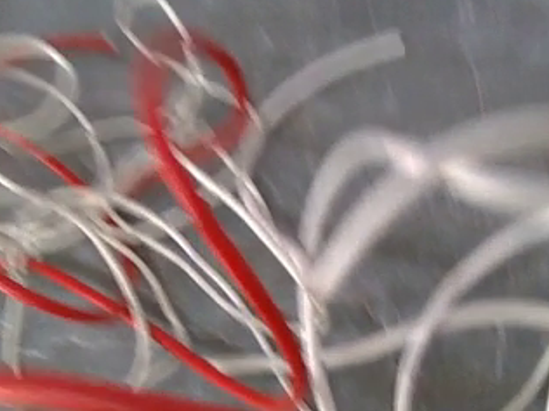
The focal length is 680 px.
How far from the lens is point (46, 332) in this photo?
0.181 metres

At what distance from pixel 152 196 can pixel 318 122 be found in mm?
51

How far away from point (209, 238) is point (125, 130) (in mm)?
53

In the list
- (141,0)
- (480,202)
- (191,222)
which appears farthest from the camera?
(141,0)

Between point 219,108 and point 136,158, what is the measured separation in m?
0.028

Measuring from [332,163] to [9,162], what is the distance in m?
0.106

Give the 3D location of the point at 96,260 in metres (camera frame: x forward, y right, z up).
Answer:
(0.187, -0.049, -0.016)

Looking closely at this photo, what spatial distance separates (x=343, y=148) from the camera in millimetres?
180

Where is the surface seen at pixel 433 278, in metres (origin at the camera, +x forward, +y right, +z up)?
(0.155, 0.036, -0.017)

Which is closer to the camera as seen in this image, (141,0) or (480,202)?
(480,202)

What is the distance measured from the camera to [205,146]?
7.64 inches

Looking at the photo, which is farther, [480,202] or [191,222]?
[191,222]

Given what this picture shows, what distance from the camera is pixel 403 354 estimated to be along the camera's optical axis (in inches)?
5.82

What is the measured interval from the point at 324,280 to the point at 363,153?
0.036m

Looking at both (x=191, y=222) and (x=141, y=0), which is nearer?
(x=191, y=222)

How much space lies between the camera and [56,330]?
0.180 m

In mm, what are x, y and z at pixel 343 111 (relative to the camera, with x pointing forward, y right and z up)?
(185, 18, 25)

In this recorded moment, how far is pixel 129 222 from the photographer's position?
190 mm

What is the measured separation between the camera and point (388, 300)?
15.5 cm

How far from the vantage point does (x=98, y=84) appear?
220 millimetres

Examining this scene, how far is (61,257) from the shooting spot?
191mm

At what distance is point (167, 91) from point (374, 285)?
3.63 inches

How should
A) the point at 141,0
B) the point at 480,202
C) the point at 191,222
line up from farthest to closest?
the point at 141,0 > the point at 191,222 > the point at 480,202
